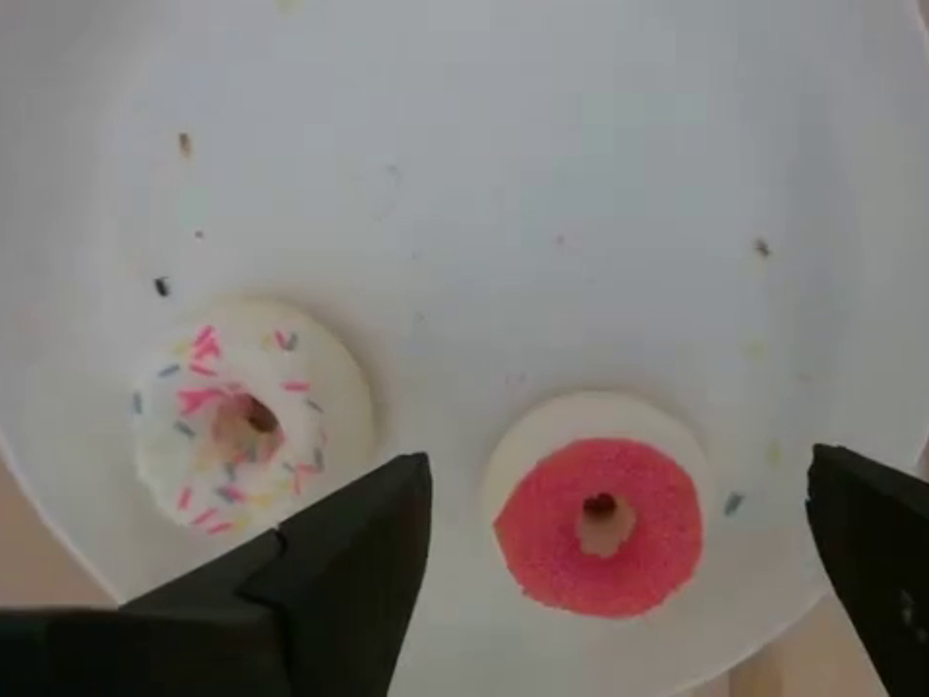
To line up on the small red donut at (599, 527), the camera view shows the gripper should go down.
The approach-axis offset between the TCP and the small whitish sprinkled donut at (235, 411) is 0.8 inches.
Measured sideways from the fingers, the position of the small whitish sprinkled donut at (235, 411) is 3.0 inches to the left.
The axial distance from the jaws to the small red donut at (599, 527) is 0.4 inches.
